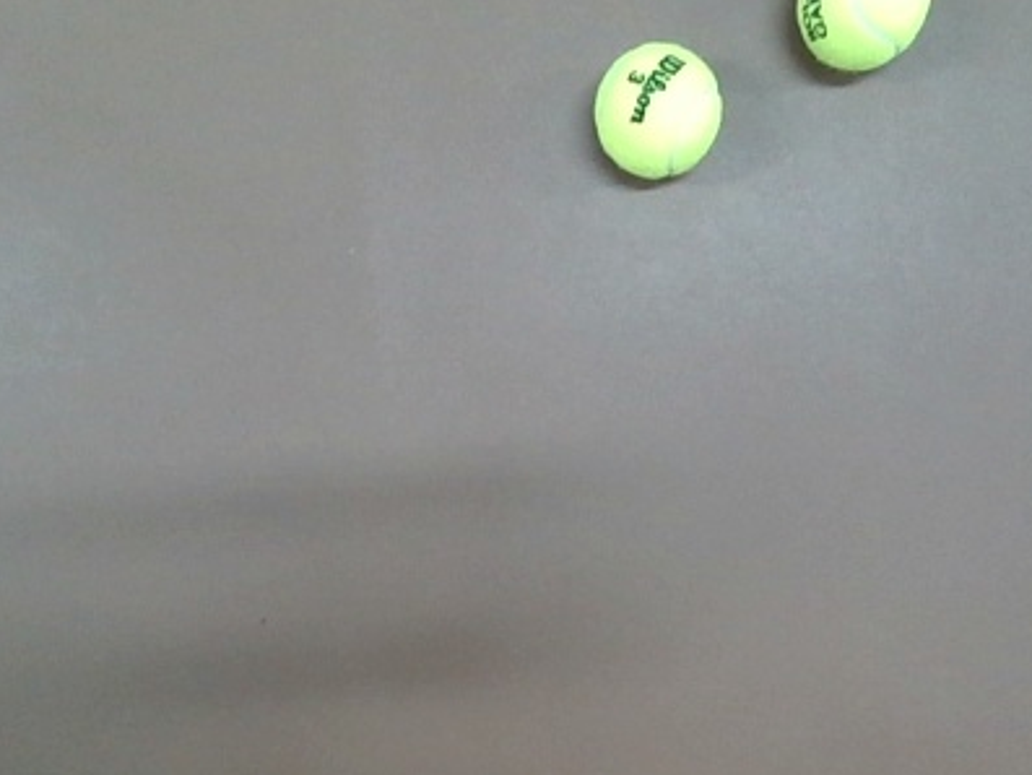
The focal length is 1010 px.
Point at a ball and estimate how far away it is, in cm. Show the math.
Pixel: (656, 97)
Endpoints: (593, 110), (721, 110)
Size in the image = 721 − 593 = 128 px
Real size ≈ 6.8 cm
Depth = focal length × real size / size in the image = 1010 × 6.8 / 128 = 53.7 cm
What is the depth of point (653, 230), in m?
0.588
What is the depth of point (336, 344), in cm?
60.6
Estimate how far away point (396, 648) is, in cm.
64.7
